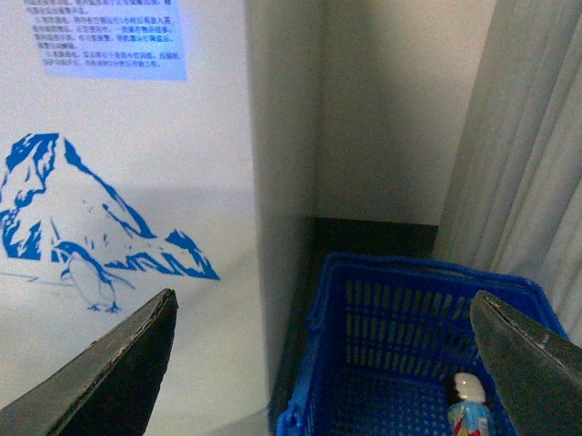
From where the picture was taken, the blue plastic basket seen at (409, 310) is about 24.0 inches away.
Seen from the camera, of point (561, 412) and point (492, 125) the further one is point (492, 125).
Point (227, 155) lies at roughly 10.0 inches from the camera.
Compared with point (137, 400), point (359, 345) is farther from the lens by 23.1 inches.
